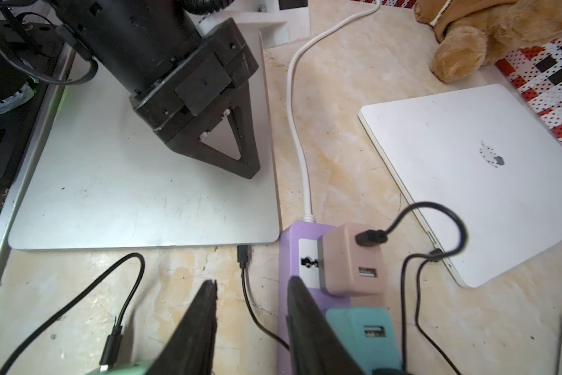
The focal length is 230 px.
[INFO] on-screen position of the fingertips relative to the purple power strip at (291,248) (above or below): below
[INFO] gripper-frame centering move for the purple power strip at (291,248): right 34 millimetres, down 49 millimetres
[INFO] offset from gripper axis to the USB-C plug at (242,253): left 7 millimetres, down 62 millimetres
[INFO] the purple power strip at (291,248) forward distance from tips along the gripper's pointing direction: 77 millimetres
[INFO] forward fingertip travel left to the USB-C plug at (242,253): 84 millimetres
